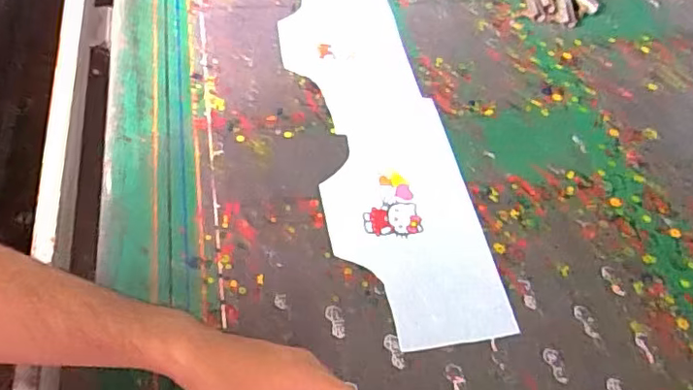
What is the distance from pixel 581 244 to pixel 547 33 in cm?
35.4

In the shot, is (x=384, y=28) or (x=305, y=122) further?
(x=384, y=28)

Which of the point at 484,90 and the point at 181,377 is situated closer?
the point at 181,377

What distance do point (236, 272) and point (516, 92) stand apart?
43.9 cm

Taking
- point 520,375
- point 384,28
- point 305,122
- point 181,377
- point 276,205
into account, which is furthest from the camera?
point 384,28

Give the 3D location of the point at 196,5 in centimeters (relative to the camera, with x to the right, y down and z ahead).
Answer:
(-21.5, -27.2, 81.8)

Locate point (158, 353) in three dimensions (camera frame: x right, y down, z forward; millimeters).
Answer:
(-137, 115, 415)

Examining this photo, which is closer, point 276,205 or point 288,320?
point 288,320

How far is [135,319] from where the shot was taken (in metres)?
0.425

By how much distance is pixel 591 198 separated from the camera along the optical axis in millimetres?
670

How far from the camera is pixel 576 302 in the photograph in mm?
594

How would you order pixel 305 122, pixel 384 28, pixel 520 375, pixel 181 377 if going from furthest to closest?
pixel 384 28, pixel 305 122, pixel 520 375, pixel 181 377

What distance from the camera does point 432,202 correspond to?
650 mm

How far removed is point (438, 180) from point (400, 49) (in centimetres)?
22.7

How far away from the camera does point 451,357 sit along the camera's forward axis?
54.6 centimetres

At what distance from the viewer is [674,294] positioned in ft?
1.985

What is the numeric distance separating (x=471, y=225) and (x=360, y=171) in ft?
0.462

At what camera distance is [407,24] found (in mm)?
823

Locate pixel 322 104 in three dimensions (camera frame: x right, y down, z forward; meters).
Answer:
(-0.030, -0.115, 0.726)

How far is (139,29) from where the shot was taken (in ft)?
2.567

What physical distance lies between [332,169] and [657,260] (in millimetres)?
375

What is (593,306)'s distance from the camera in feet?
1.943

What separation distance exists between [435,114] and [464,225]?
0.167 m
